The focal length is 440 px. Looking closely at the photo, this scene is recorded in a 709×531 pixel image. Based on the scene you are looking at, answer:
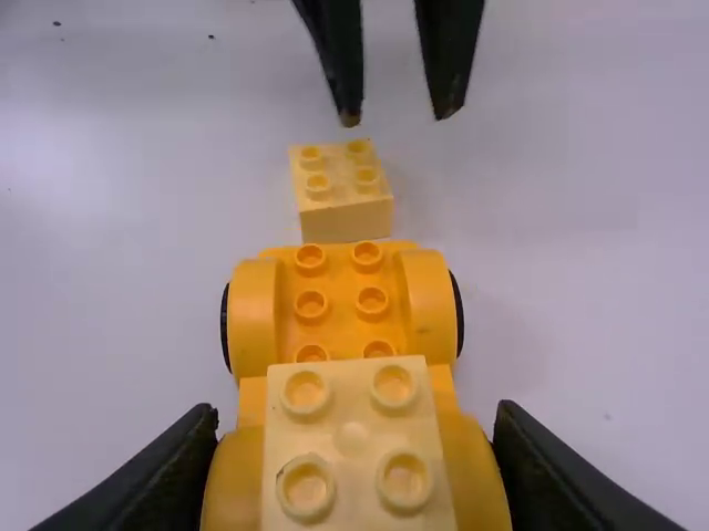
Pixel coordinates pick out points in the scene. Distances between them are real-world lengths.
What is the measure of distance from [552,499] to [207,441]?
6.1 cm

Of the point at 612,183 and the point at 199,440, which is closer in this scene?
the point at 199,440

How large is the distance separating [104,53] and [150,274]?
18.2cm

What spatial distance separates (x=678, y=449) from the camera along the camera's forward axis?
4.42 inches

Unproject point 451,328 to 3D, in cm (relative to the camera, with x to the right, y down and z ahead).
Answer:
(2.3, 1.4, 10.7)

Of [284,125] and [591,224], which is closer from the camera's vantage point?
[591,224]

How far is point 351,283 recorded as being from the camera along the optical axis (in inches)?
4.82

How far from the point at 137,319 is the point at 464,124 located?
0.161 meters

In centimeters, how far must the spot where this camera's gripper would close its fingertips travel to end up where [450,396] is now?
2.2

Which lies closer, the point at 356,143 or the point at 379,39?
the point at 356,143

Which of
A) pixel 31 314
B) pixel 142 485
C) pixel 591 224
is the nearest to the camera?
pixel 142 485

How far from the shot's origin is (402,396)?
8.4 cm

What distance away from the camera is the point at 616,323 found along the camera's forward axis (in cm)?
13.6

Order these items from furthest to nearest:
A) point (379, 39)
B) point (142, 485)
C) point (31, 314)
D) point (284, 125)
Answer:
point (379, 39) > point (284, 125) > point (31, 314) > point (142, 485)

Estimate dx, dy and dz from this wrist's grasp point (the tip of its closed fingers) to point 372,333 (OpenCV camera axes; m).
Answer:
(0.004, -0.019, 0.017)

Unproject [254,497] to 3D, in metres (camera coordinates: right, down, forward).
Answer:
(-0.018, 0.040, 0.076)

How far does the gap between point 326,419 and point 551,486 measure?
38 millimetres

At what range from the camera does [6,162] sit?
7.55 inches

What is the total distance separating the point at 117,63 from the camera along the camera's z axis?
0.246 metres

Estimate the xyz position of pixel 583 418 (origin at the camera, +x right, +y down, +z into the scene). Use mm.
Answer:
(62, 41, 118)

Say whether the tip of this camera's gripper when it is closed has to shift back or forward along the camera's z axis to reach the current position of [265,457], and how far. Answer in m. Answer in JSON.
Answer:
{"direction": "back", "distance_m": 0.019}

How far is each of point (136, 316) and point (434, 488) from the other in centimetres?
11.1

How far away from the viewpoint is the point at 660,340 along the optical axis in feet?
0.433

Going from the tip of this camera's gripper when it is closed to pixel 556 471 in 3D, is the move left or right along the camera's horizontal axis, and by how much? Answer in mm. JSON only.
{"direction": "right", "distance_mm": 29}

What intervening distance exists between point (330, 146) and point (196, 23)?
185mm

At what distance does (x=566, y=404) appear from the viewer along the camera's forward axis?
0.394 feet

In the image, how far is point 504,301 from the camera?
0.142m
